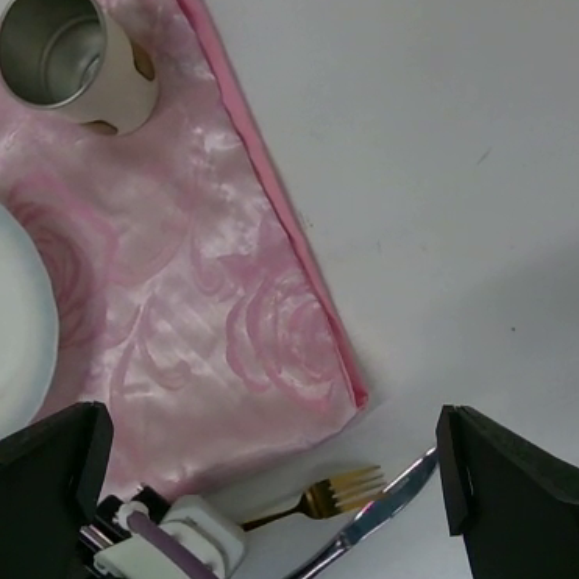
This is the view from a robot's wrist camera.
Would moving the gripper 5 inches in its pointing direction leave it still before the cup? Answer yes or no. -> yes
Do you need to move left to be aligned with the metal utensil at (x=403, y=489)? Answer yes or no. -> no
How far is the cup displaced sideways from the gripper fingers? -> left: 6.1 inches
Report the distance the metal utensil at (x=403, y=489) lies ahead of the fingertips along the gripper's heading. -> 4.1 inches
